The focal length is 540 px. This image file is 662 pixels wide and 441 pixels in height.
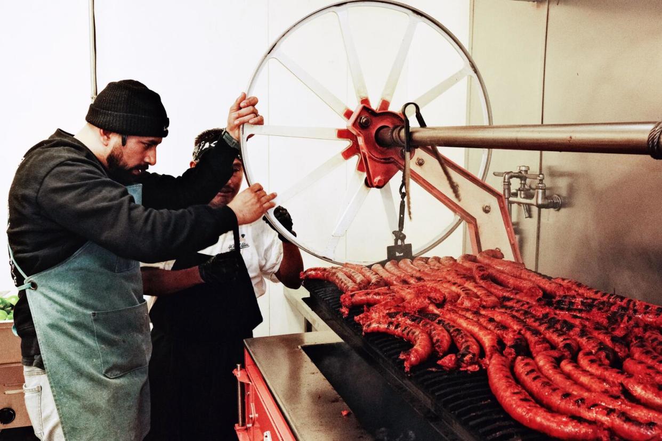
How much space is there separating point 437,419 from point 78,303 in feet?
4.50

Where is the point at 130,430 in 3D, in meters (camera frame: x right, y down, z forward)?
(-0.80, 0.84, 2.15)

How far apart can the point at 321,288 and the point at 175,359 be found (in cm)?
98

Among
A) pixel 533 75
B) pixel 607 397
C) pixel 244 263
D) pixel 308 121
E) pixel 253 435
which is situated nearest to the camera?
pixel 607 397

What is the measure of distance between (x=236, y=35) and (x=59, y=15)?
1.16 metres

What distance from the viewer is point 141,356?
2205 mm

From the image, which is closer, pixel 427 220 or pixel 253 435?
pixel 253 435

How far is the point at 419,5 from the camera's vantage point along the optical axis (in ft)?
13.3

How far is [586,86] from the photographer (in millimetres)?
2906

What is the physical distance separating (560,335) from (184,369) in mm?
1888

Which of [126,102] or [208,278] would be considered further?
[208,278]

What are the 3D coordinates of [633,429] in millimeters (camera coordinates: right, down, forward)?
(566, 391, 1009)

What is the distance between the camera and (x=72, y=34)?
359 cm

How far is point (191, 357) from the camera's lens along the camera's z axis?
2.70m

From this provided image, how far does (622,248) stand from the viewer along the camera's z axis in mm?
2758

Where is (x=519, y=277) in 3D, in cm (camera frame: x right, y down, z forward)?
(72, 22, 205)

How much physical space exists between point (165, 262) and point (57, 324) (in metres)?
0.85

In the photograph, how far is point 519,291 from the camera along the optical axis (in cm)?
193

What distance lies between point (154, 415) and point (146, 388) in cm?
62

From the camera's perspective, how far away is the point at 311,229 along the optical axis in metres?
4.11

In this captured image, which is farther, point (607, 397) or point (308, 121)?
point (308, 121)

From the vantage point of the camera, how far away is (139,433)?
2.23 metres

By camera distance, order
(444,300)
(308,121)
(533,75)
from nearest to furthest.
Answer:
(444,300) < (533,75) < (308,121)
